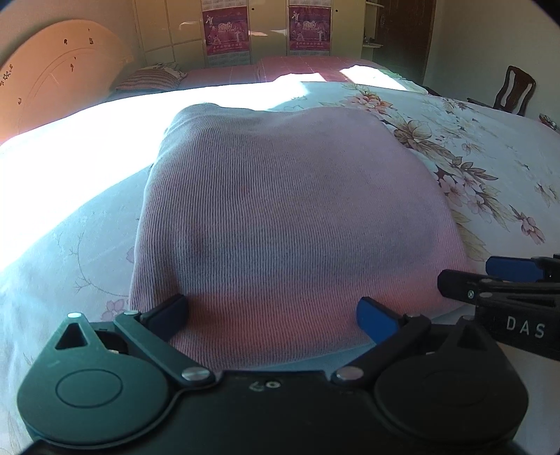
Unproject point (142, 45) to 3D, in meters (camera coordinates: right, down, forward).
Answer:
(-1.179, -1.721, 1.640)

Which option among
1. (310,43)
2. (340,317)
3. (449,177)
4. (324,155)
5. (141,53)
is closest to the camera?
(340,317)

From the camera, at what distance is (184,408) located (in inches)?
1.83

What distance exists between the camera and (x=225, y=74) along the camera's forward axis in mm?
1458

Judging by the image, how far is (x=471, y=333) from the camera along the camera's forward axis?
0.232 feet

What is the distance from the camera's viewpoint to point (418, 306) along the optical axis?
14.4 cm

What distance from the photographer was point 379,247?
0.516ft

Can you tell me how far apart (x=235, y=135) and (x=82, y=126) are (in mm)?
369

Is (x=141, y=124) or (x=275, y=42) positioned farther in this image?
(x=275, y=42)

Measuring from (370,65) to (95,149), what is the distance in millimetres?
1893

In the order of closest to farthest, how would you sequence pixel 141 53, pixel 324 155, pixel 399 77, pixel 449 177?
pixel 324 155
pixel 449 177
pixel 399 77
pixel 141 53

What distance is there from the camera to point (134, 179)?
0.259 meters

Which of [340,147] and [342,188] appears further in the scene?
[340,147]

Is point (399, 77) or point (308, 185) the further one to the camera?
point (399, 77)

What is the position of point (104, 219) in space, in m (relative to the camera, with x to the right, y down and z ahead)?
(-0.168, -0.017, 0.219)

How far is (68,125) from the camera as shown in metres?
0.355

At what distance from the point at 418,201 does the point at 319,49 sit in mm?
2528

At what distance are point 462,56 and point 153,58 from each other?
131.28 inches

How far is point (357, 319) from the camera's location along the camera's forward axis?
13.2 centimetres

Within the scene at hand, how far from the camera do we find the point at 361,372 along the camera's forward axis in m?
0.060

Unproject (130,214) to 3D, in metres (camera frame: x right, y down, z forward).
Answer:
(-0.138, -0.023, 0.224)

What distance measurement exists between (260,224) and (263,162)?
0.189ft

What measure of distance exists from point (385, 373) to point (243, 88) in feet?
1.552
